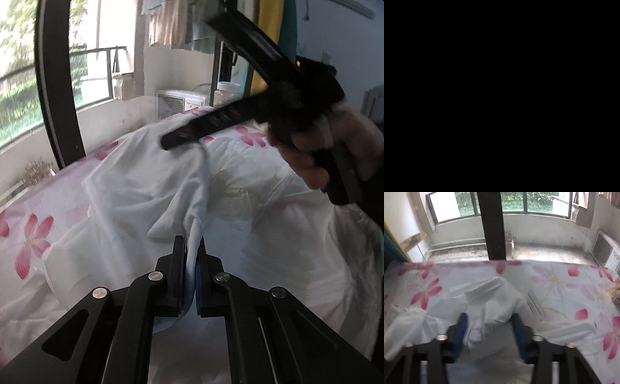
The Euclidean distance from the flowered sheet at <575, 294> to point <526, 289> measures 0.120 m.
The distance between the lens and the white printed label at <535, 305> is 0.227 m.
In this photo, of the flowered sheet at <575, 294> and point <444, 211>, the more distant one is point <444, 211>.
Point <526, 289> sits 0.255 m from the camera.
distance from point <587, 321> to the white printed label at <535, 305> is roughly 0.120 m
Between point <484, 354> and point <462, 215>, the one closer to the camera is point <484, 354>.
